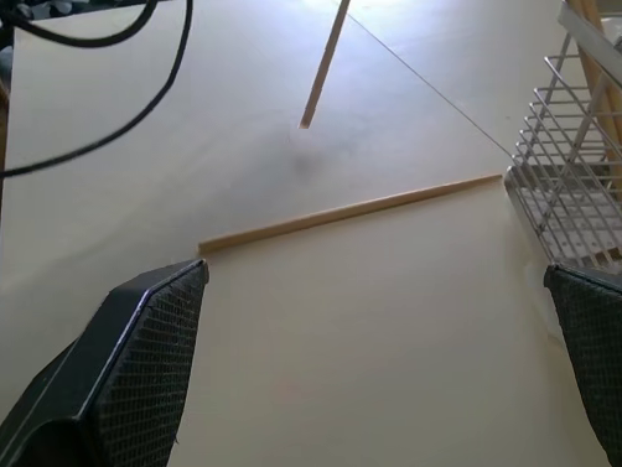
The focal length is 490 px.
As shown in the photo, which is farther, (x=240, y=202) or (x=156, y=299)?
(x=240, y=202)

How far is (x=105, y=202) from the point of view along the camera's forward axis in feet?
1.209

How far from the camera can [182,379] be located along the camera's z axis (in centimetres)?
8.5

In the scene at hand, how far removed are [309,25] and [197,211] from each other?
13.90 inches

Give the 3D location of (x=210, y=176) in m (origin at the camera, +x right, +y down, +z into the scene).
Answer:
(-0.080, -0.045, 0.390)

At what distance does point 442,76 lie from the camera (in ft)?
1.691

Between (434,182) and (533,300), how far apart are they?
0.125 m

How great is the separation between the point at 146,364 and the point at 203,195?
1.028 feet

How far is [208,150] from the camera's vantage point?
41.5 cm

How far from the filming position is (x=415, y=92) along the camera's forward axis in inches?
19.22

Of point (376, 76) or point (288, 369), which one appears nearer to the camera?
point (288, 369)

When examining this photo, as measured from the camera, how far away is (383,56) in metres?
0.545

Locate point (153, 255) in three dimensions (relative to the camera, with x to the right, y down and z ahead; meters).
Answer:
(-0.107, 0.015, 0.329)

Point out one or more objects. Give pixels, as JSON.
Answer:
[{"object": "black cable", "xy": [177, 62]}]

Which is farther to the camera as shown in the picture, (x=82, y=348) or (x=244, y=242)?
(x=244, y=242)

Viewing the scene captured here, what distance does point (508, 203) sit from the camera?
1.190ft

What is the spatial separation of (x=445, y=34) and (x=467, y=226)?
344 millimetres

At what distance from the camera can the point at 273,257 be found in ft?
1.072
